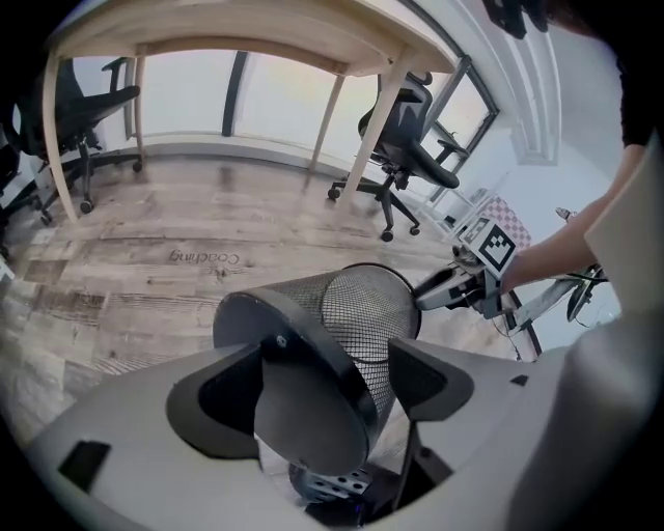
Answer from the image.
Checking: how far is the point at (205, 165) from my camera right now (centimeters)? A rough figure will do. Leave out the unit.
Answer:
66
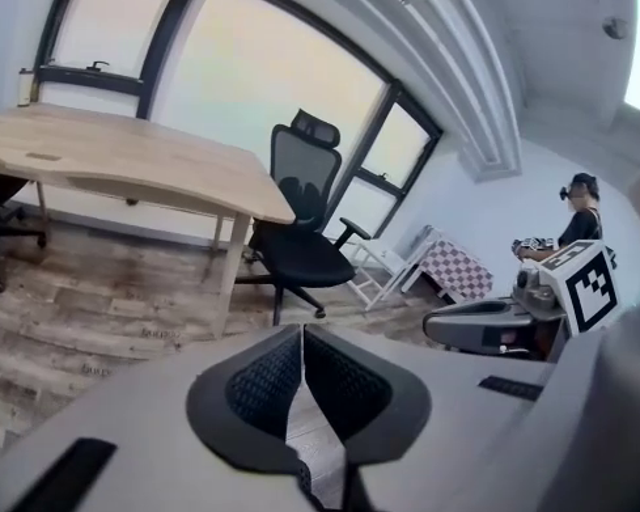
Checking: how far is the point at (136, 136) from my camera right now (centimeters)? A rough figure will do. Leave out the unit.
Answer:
46
